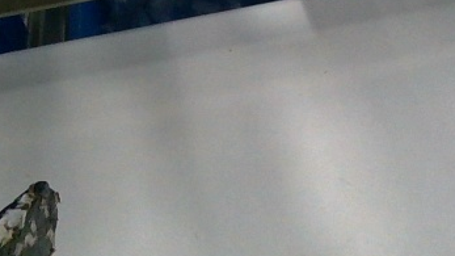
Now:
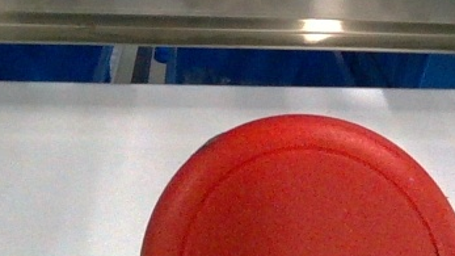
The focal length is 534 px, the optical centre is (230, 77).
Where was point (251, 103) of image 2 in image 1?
[123, 59]
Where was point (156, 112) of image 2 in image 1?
out of view
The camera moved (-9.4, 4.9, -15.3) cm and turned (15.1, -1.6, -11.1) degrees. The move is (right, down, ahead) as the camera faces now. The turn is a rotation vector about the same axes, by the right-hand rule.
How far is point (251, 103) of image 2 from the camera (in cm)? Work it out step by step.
Match in image 1: (123, 59)
Lens distortion: small
With the camera's turn undone = (123, 59) rotated by (-15.1, 1.6, 11.1) degrees = (128, 181)
Disparity in x = 128 - 251 = -123 px
Pixels from centre = 128 - 230 = -102 px
Depth = (focal length × move right - pixels from centre × move ahead) / disparity = (534 × (-9.4) - (-102) × (-15.3)) / (-123) = (-5019.6 - 1560.6) / (-123) = -6580.2 / (-123) = 53.5 cm
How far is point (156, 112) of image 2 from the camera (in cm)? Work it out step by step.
Match in image 1: out of view, so can't triangulate
Depth by eye ≈ 51.8 cm
